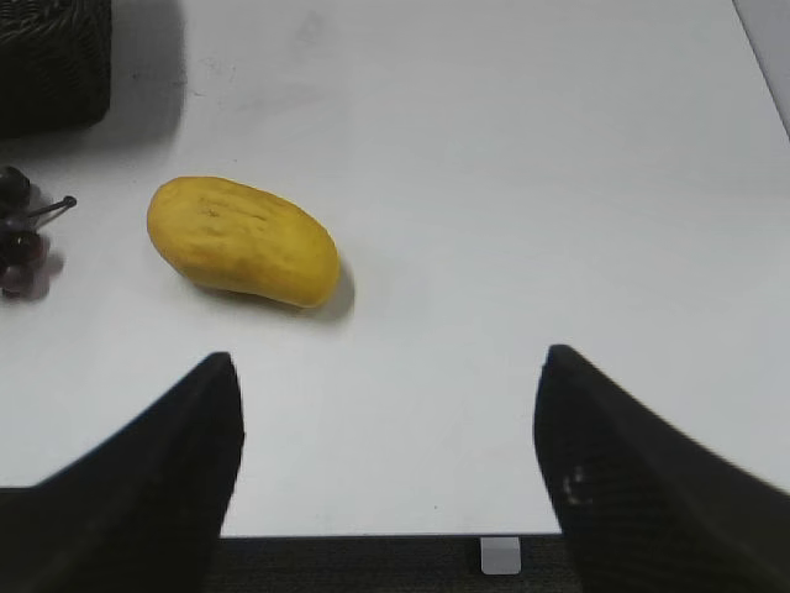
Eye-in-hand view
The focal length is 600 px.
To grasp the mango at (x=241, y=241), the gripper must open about 5.8 centimeters.
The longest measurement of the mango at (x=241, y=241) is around 10.5 centimeters.
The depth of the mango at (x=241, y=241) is 31.5 centimeters.
